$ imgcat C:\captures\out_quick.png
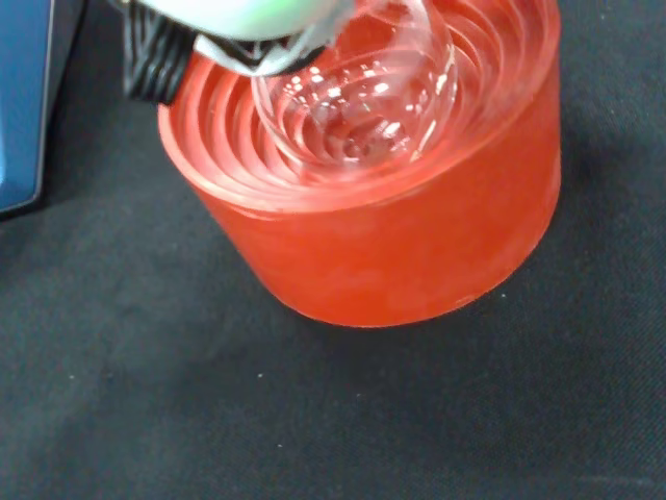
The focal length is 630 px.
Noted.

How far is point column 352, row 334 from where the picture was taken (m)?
0.161 m
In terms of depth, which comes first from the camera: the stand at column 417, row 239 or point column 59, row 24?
the stand at column 417, row 239
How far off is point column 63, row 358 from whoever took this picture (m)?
0.184 m
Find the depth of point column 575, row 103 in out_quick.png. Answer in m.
0.183 m
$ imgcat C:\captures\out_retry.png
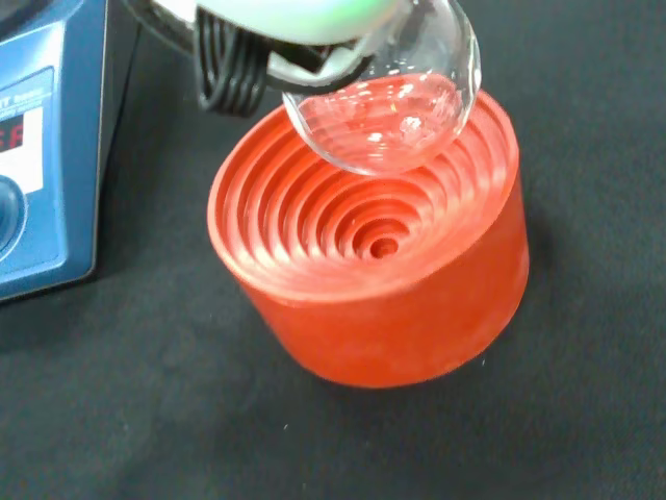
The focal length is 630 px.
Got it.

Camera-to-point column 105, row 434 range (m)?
0.216 m
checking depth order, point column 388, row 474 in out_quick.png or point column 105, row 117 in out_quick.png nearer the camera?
point column 388, row 474 in out_quick.png
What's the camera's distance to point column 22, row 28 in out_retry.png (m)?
0.304 m
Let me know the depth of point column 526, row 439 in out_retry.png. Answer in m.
0.175 m
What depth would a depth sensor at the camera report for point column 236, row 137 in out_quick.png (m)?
0.162 m
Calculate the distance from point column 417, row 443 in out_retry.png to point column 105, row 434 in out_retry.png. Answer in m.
0.106 m
